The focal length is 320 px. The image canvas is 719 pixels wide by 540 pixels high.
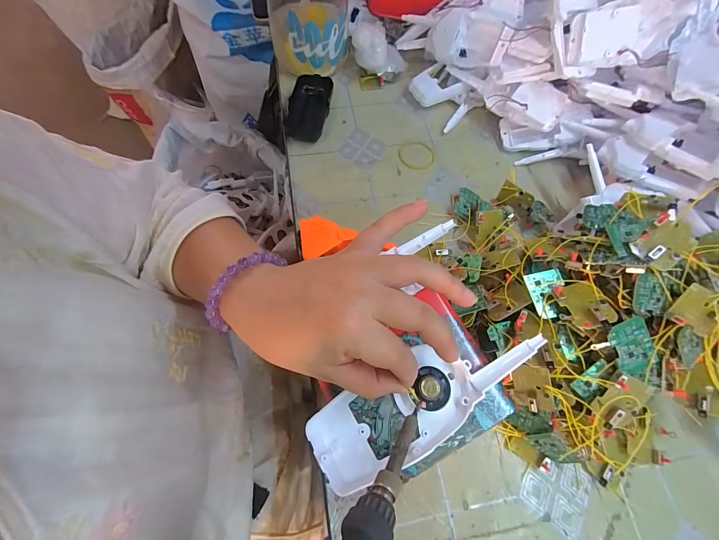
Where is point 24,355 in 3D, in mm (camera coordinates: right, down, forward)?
(-175, 44, 168)

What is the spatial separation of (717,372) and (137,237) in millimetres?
495

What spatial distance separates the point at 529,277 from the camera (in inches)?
11.78

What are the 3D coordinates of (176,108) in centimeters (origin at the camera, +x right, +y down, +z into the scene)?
(-44.7, -39.5, 78.7)

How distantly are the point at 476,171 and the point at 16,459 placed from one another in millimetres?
477

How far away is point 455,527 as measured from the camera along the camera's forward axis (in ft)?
0.889

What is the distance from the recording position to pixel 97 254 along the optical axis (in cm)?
22.1

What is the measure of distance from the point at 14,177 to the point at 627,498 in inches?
20.12

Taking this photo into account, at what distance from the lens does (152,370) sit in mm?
231

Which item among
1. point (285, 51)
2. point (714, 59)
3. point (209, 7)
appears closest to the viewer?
point (714, 59)

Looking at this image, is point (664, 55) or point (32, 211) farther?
point (664, 55)

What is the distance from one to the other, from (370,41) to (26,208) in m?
0.434

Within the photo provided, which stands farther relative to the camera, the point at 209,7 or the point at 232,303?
the point at 209,7

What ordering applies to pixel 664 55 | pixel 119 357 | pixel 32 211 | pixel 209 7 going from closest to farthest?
1. pixel 32 211
2. pixel 119 357
3. pixel 664 55
4. pixel 209 7

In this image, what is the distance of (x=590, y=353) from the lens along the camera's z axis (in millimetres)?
282

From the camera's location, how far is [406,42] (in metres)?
0.478

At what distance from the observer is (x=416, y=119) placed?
45.8 cm

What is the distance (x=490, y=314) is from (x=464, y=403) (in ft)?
0.392

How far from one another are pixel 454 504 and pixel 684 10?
55.5 centimetres

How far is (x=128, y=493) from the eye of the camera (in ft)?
0.619

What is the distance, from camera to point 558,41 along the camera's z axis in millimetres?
378

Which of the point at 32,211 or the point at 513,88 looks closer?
the point at 32,211

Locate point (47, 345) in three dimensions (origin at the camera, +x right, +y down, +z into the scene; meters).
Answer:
(-0.172, 0.041, 0.178)
